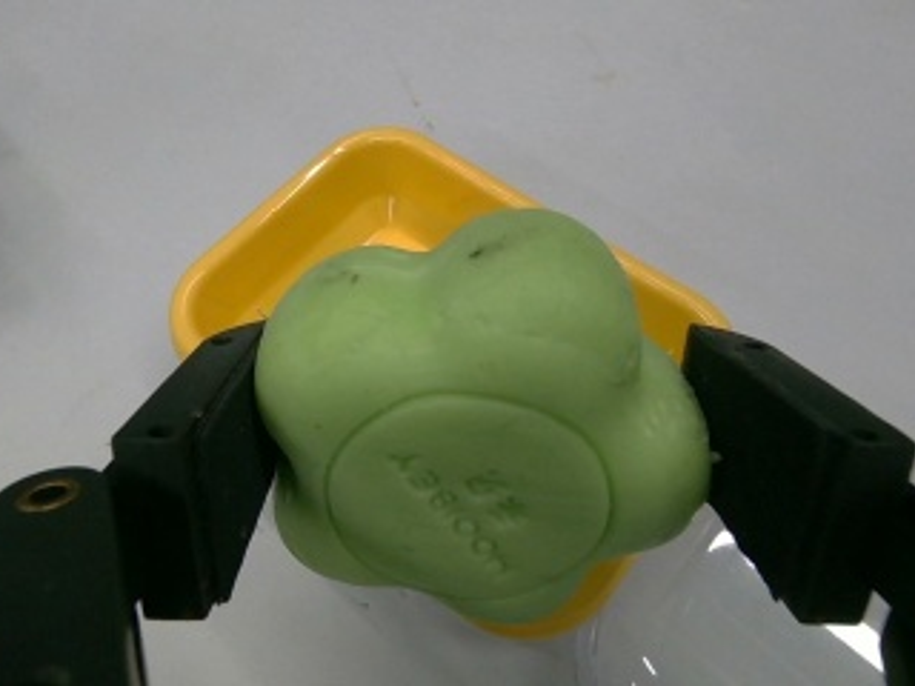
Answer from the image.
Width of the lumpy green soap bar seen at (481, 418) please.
57 mm
